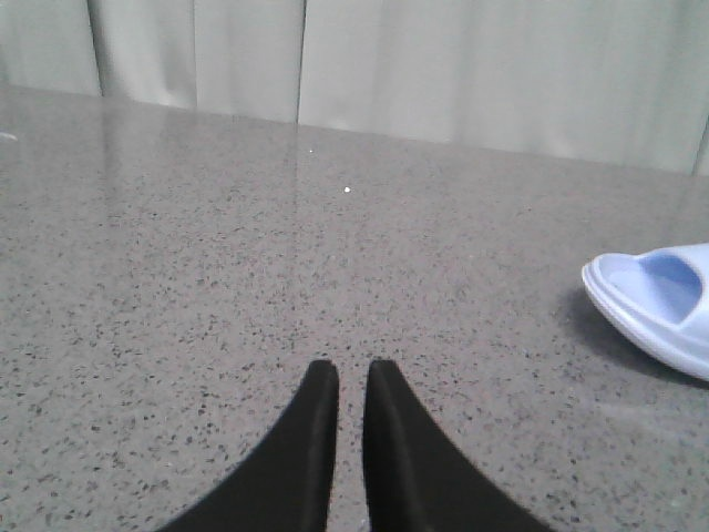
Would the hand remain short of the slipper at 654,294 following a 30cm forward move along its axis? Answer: no
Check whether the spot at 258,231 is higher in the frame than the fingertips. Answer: yes
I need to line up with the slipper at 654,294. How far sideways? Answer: right: 6.5in
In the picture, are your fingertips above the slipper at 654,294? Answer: no
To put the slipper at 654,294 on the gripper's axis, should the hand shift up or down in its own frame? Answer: down
